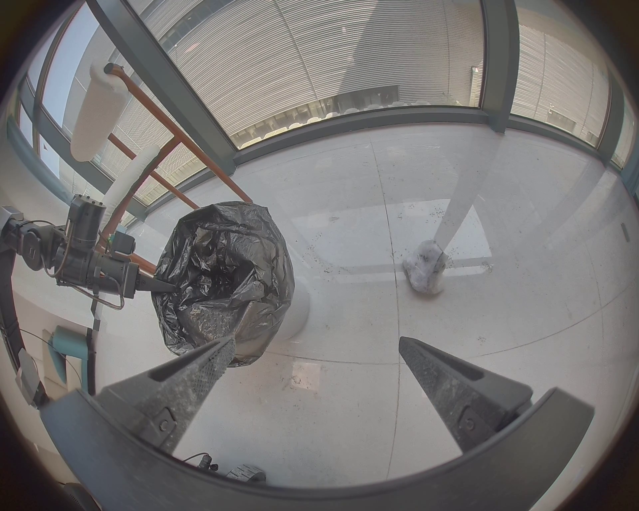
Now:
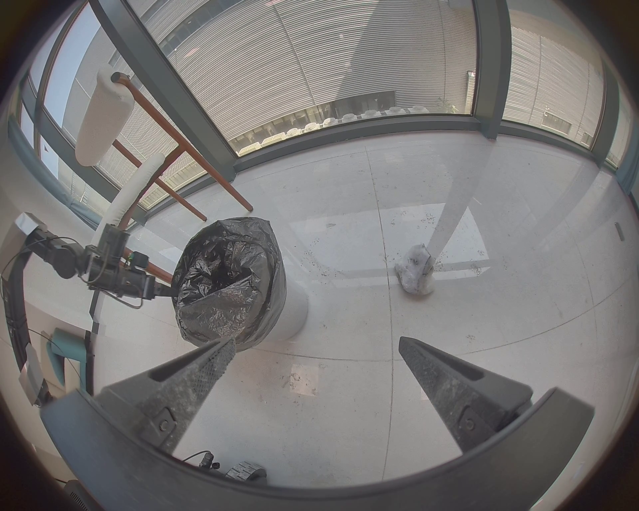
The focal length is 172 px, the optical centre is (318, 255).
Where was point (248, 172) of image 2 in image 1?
[248, 165]
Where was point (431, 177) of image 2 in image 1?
[439, 169]
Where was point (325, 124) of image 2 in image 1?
[327, 117]
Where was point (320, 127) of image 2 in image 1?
[322, 119]
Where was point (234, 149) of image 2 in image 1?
[235, 143]
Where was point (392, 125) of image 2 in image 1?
[397, 116]
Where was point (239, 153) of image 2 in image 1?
[239, 146]
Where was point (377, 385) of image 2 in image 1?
[382, 389]
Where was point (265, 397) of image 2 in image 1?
[264, 399]
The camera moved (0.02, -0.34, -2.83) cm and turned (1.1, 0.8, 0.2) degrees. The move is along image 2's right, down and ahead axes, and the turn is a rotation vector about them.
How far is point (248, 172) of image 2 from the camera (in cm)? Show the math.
Same point in image 1: (248, 165)
Lens distortion: too large to triangulate
Estimated depth ≈ 85.4 cm
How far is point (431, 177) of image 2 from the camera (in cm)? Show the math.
Same point in image 1: (439, 169)
Lens distortion: too large to triangulate
Estimated depth ≈ 48.4 cm
